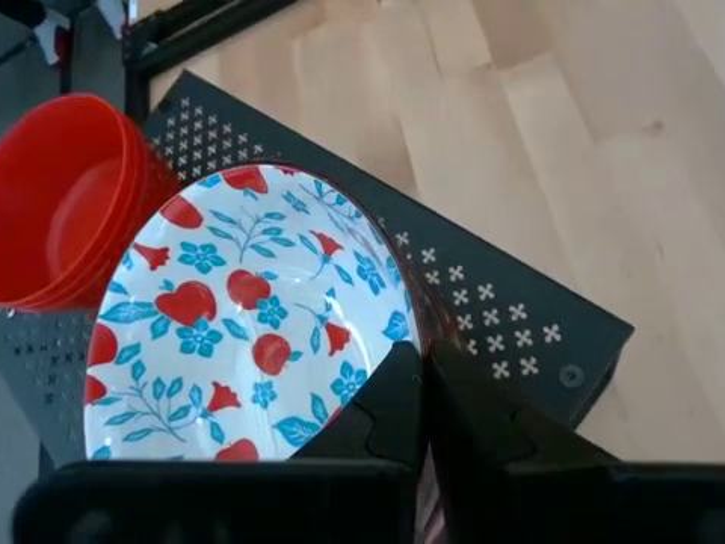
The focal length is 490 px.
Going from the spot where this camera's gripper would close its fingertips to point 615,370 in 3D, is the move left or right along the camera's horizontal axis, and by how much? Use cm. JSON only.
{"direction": "right", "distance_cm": 15.2}

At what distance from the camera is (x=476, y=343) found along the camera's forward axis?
203 mm

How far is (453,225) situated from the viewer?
0.733ft

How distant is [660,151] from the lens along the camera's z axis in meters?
0.347

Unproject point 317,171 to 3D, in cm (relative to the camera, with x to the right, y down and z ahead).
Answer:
(-2.4, -5.4, 26.6)

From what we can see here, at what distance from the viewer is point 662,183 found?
0.340 metres

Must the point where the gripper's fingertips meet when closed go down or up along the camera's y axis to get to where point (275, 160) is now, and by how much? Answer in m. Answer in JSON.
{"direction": "up", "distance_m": 0.084}

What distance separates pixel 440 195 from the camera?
410 millimetres

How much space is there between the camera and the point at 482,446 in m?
0.063

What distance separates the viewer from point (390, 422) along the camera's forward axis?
2.60 inches

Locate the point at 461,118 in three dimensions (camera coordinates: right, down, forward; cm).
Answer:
(8.7, -13.4, 42.6)

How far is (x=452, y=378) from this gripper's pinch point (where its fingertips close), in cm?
2.6

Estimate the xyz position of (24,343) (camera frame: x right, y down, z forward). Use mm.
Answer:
(-214, 46, 315)

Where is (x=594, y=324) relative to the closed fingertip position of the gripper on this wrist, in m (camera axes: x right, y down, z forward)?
(0.076, 0.000, 0.077)

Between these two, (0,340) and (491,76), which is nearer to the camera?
(0,340)

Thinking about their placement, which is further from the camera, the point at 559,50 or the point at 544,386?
the point at 559,50

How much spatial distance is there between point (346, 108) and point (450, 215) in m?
0.168

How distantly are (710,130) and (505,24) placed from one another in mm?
199

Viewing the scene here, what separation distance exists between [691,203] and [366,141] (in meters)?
0.271

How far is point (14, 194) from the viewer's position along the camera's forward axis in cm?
30.3

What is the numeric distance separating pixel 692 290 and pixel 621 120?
0.142m

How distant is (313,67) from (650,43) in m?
0.317

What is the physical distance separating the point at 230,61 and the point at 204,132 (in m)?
0.317

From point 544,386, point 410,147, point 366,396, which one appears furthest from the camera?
point 410,147

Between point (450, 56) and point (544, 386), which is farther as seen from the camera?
point (450, 56)

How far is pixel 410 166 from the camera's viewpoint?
43.2cm

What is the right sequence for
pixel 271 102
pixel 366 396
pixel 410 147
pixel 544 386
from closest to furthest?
pixel 366 396 < pixel 544 386 < pixel 410 147 < pixel 271 102
